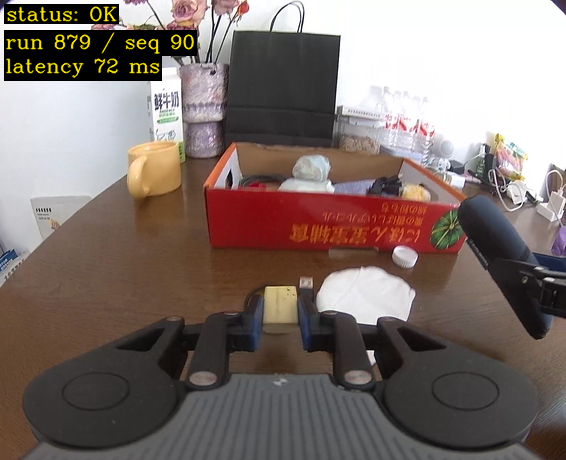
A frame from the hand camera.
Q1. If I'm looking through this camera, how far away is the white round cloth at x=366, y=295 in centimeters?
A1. 21.2

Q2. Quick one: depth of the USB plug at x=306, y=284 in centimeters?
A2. 22.7

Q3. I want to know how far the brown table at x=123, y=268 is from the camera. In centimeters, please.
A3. 23.7

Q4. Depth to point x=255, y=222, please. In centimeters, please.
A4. 26.2

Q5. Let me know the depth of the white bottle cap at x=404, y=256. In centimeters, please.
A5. 27.0

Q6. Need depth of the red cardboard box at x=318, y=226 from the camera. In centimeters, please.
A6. 26.8

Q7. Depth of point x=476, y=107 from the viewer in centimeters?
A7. 60.6

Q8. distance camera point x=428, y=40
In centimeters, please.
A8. 51.8

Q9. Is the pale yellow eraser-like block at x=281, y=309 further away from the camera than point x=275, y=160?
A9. no

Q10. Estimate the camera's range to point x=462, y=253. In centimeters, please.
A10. 30.2

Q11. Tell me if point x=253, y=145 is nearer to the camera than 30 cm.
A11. no

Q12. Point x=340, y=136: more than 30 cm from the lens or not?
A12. yes

